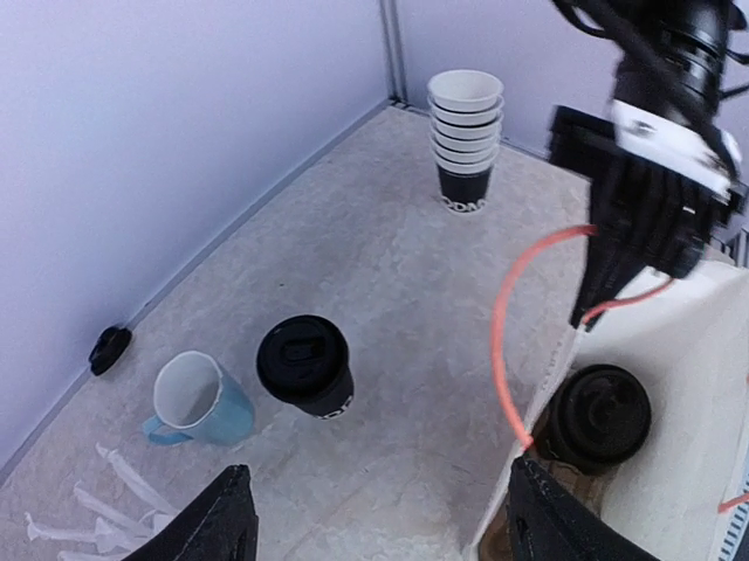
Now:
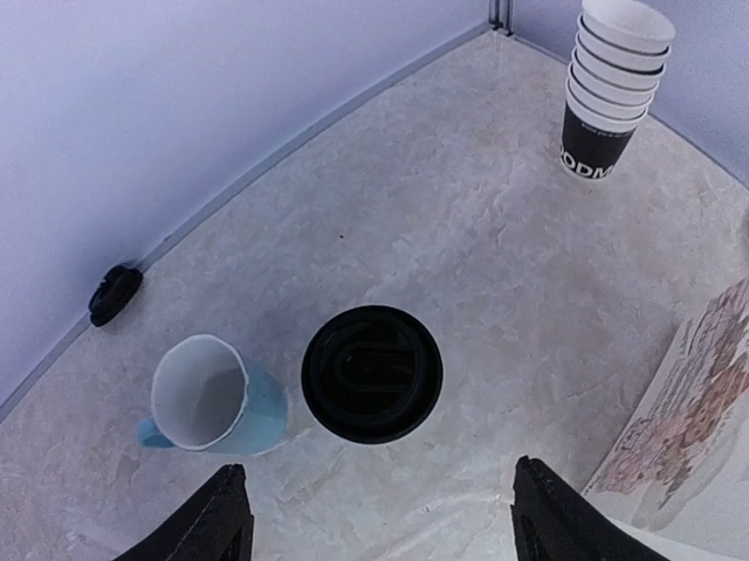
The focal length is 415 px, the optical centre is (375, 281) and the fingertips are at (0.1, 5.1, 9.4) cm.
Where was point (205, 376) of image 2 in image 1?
[193, 388]
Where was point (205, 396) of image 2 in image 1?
[194, 404]
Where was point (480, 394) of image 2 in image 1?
[393, 381]
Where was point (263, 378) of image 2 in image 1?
[234, 390]
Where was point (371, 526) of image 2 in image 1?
[326, 490]
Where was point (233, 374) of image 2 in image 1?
[212, 386]
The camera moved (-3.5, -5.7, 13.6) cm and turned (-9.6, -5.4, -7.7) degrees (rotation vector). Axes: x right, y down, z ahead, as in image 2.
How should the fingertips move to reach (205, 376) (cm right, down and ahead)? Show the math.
Same point in image 1: (193, 388)
Lens distortion: significant, but it mostly cancels in the depth
With the camera's turn undone = (193, 388) rotated by (9.6, 5.4, 7.7) degrees = (234, 293)
Shift in y = 293 - 376 = -83 px
Pixels from centre = 293 - 281 = 12 px
Depth = (focal length * move down - pixels from centre * move ahead) / shift = (415 * (-5.7) - 12 * 13.6) / (-83) = (-2365.5 - 163.2) / (-83) = -2528.7 / (-83) = 30.5 cm
Right of the camera ~ -13.6 cm
Down from the camera ~ 7.6 cm
From the fingertips = (right, down, depth) - fingertips = (-13.6, 7.6, 30.5) - (0.1, 5.1, 9.4) = (-13.7, 2.5, 21.1) cm
Between the fingers? no
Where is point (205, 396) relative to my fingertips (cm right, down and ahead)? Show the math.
Same point in image 1: (194, 404)
Lens distortion: significant, but it mostly cancels in the depth
With the camera's turn undone = (194, 404) rotated by (9.6, 5.4, 7.7) degrees = (234, 308)
Shift in y = 308 - 396 = -88 px
Pixels from centre = 308 - 281 = 27 px
Depth = (focal length * move down - pixels from centre * move ahead) / shift = (415 * (-5.7) - 27 * 13.6) / (-88) = (-2365.5 - 367.2) / (-88) = -2732.7 / (-88) = 31.1 cm
Right of the camera ~ -14.0 cm
Down from the camera ~ 9.5 cm
From the fingertips = (right, down, depth) - fingertips = (-14.0, 9.5, 31.1) - (0.1, 5.1, 9.4) = (-14.1, 4.4, 21.7) cm
Between the fingers? no
